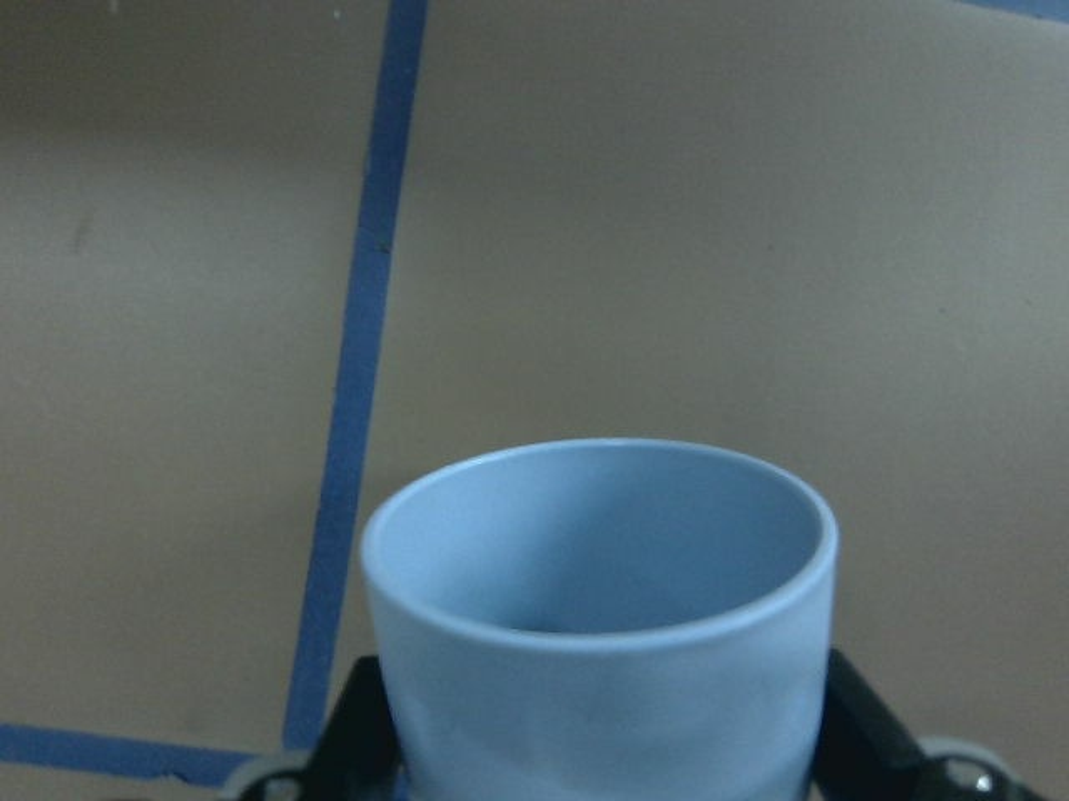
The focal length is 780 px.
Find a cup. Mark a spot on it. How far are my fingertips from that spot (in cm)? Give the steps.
Where the fingertips would meet: at (595, 680), depth ≈ 16.0 cm
Cup: at (603, 609), depth ≈ 17.1 cm
Ahead = object depth − fingertip depth = 17.1 − 16.0 = 1.1 cm
Right of the fingertips ≈ 0.3 cm
Down from the fingertips ≈ -1.1 cm
Distance = √(ahead² + right² + down²) = √(1.1² + 0.3² + (-1.1)²) = 1.6 cm
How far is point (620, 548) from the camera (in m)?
0.169
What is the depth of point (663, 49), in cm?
20.3
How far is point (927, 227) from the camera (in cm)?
21.0
